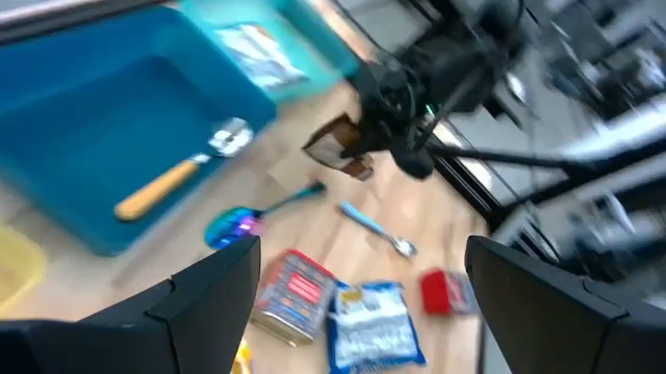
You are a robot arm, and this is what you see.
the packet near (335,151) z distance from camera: 46.6 cm
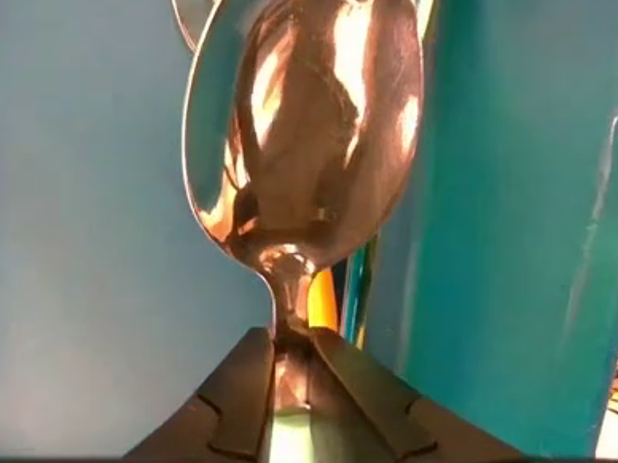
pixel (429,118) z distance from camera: 13.1 cm
